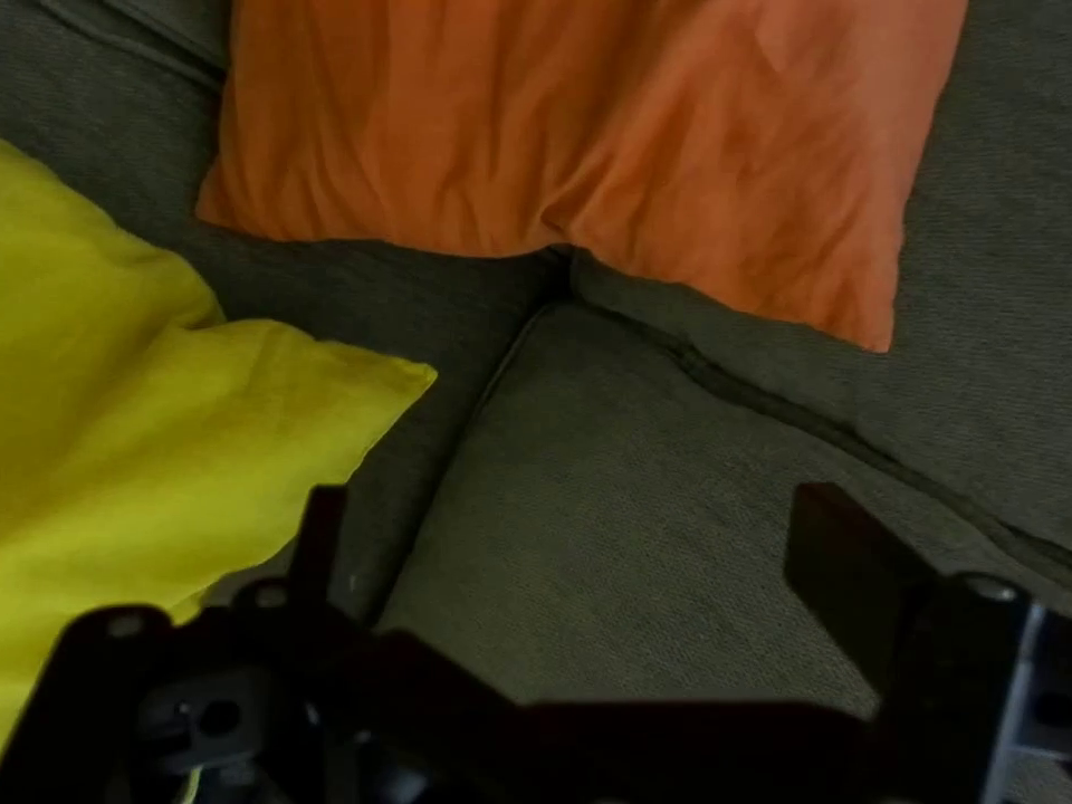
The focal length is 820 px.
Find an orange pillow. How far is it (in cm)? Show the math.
Position in the image: (584, 122)
Edge pixels: (230, 47), (913, 175)
Size in pixels = sqrt((913 - 230)^2 + (175 - 47)^2) = 695 px
Real size: about 36.7 cm
Distance = focal length * real size / size in pixels = 820 * 36.7 / 695 = 43.3 cm
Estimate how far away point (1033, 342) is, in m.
0.409
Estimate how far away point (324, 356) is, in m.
0.483
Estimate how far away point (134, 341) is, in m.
0.421
